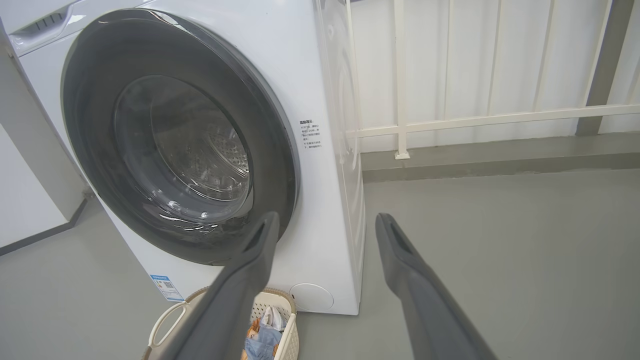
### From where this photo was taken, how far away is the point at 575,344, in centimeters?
47.1 centimeters

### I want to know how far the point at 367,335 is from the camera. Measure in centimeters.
58.3 centimeters

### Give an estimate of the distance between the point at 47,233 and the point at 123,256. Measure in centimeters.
77.8 centimeters

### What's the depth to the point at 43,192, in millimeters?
1296 millimeters

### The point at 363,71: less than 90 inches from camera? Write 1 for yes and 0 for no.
1

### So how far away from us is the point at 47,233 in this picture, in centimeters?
137.5 centimeters

